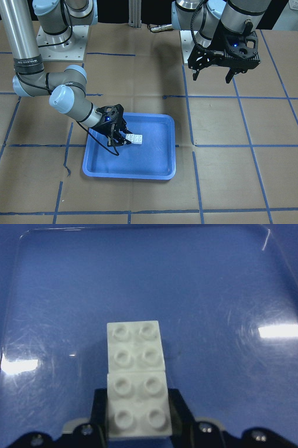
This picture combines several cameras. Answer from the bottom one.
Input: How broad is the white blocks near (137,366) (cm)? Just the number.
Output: 3.2
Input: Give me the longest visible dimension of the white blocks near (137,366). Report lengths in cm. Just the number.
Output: 6.4
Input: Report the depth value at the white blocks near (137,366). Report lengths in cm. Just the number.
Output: 15.3
